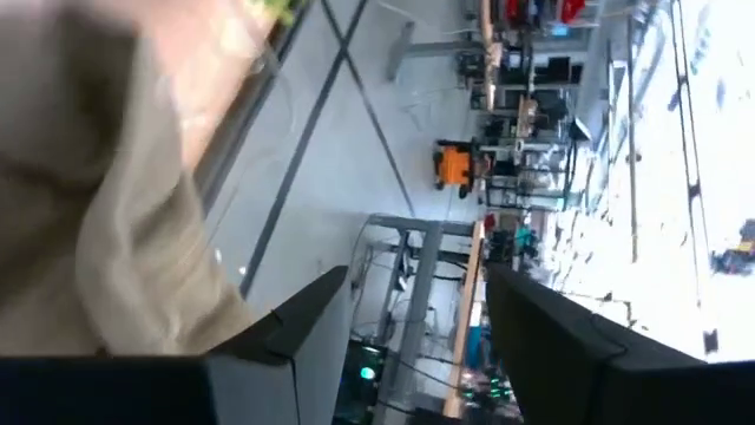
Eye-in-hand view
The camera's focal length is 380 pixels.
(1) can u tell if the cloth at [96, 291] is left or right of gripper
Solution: left
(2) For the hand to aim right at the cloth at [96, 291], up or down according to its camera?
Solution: down
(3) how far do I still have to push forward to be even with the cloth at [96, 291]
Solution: about 0.101m
